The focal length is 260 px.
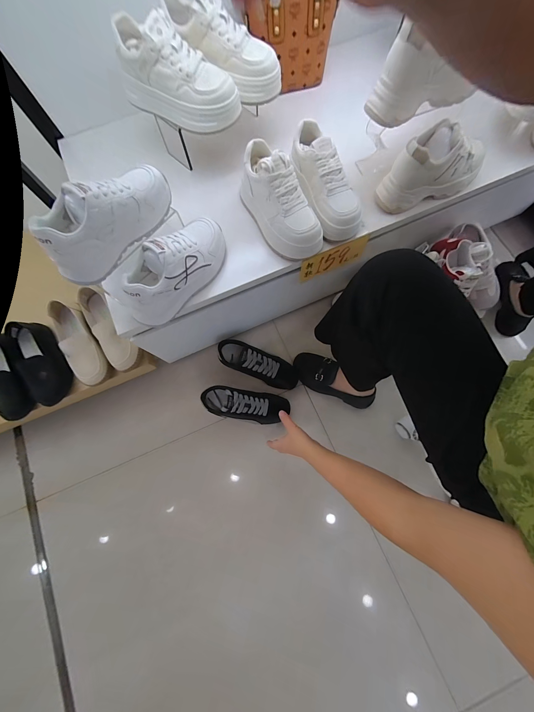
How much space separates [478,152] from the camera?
0.52 meters

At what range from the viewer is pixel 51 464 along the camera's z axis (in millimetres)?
706

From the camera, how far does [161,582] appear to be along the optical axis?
66.6 centimetres

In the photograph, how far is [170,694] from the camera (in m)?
0.68

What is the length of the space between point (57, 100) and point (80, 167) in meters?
0.15

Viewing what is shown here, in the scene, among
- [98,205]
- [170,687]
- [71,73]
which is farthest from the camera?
[170,687]

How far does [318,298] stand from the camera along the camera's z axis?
30.70 inches

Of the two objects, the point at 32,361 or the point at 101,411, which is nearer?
the point at 32,361

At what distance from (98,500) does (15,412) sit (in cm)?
34.4

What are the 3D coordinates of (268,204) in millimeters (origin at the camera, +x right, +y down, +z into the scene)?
(2, -288, 491)

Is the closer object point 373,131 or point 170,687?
point 373,131

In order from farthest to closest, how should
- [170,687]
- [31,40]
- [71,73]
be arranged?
[170,687] > [71,73] > [31,40]

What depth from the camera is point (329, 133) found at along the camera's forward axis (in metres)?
0.77

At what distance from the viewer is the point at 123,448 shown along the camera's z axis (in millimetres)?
732

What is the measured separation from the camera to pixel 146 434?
29.29 inches

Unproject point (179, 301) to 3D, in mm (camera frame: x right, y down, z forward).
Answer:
(-167, -105, 494)

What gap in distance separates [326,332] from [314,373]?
141 millimetres

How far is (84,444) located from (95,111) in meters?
0.86

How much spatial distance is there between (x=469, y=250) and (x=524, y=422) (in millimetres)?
577

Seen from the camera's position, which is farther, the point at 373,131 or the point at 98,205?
the point at 373,131

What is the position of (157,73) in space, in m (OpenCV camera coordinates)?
(-0.190, -0.492, 0.450)

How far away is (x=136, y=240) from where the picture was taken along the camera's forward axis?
456 millimetres

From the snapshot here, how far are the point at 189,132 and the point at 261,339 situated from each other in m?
0.49
